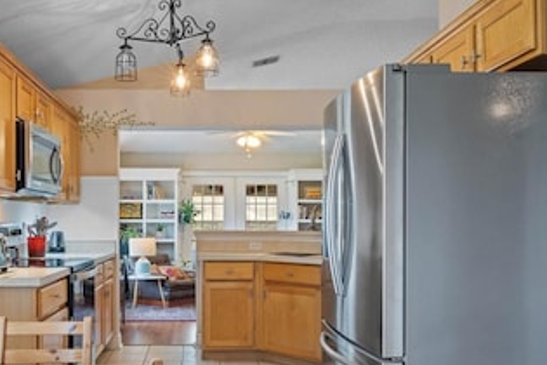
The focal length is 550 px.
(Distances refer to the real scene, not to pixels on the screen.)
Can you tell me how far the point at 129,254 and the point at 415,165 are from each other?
7.20m

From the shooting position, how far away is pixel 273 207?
10353mm

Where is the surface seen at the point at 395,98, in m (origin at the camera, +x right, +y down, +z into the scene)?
(0.43, -0.30, 2.11)

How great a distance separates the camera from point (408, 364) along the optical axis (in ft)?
6.70

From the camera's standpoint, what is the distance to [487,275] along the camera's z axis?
6.93 ft

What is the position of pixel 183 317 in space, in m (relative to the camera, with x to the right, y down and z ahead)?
(-1.11, 1.66, 6.57)

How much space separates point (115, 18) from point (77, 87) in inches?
62.9

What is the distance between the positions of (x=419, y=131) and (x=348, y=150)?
0.35m

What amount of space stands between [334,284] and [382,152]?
676 millimetres

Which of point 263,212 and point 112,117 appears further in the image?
point 263,212

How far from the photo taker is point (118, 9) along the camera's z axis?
3892mm

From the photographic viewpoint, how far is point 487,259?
2119 mm

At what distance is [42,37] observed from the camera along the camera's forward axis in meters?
4.02

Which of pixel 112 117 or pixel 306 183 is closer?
pixel 112 117

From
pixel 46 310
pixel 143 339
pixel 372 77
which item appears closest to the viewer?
pixel 372 77

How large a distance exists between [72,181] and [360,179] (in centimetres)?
359

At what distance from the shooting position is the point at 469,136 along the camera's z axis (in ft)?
7.04

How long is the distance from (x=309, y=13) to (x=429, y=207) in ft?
9.67

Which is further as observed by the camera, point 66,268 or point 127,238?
point 127,238

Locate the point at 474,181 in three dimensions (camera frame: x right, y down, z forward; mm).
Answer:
(716, 6, 2134)

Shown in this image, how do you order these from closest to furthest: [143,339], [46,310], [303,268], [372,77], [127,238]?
[372,77], [46,310], [303,268], [143,339], [127,238]

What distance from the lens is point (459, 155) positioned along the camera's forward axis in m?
2.13

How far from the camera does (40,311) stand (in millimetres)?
2796
